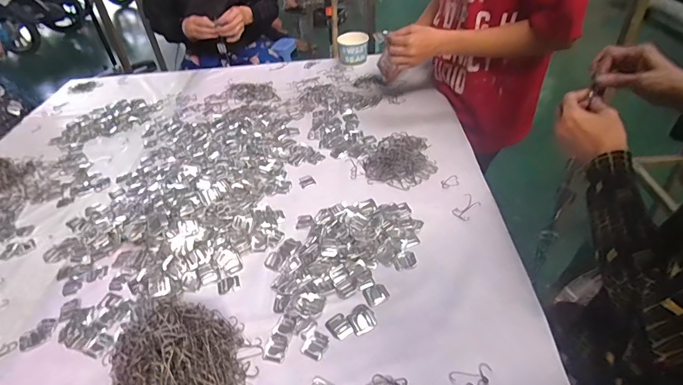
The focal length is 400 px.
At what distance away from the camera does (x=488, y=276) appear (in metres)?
0.596

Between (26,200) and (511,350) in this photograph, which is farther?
(26,200)

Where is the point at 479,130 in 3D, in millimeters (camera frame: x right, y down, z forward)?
(331, -148, 977)

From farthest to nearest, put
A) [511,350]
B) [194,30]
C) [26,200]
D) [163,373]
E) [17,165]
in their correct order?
[194,30] > [17,165] > [26,200] > [511,350] > [163,373]

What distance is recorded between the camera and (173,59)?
2.204 metres

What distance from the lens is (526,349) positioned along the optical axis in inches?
20.09

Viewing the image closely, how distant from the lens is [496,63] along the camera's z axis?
34.93 inches

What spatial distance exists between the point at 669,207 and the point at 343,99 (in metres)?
1.161

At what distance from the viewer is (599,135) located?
540mm

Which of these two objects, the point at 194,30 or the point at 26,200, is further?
the point at 194,30

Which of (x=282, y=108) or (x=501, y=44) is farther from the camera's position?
(x=282, y=108)

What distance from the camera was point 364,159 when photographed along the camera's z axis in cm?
85.5

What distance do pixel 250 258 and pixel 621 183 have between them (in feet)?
1.765

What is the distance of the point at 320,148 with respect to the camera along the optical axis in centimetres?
89.8

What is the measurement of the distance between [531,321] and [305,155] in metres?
0.547

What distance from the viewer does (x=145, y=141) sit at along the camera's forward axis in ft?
3.245

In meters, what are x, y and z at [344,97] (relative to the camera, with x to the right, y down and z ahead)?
(0.006, -0.259, 1.084)

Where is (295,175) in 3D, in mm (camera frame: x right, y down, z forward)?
(-100, -36, 841)

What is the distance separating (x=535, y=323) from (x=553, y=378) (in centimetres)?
6.9

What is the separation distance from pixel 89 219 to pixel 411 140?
2.266ft

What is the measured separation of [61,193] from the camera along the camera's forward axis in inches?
33.16

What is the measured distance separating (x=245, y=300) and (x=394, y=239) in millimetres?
263

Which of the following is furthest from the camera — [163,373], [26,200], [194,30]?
[194,30]
